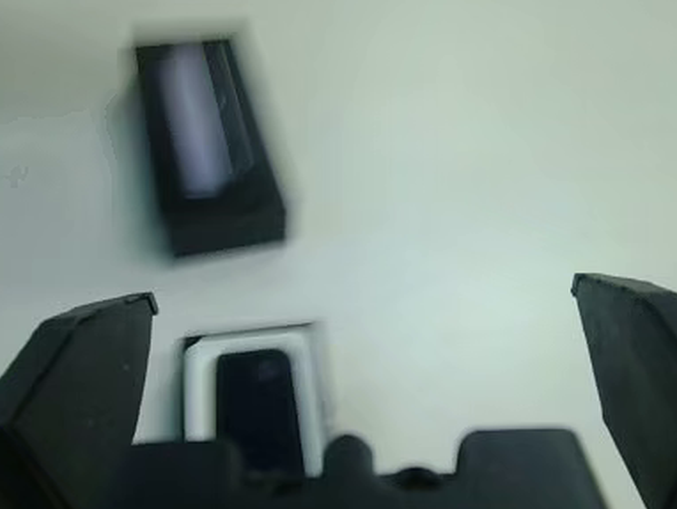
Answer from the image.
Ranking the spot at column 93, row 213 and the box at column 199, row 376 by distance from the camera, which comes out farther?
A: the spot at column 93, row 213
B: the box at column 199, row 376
A

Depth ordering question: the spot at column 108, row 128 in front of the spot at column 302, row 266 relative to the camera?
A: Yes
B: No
B

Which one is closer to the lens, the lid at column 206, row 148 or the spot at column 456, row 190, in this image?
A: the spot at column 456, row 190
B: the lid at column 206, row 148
B

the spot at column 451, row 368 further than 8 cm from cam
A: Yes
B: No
A

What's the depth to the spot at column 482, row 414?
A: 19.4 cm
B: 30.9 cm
A

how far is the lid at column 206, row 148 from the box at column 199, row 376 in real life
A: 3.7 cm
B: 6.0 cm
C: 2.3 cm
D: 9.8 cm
D

